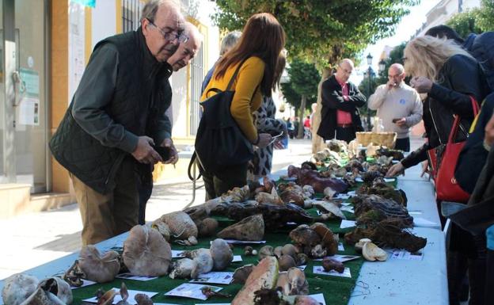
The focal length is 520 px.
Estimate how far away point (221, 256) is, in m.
1.559
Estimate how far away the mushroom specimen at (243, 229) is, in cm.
188.3
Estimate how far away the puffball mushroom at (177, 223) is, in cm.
190.6
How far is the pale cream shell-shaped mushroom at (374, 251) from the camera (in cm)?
168.1
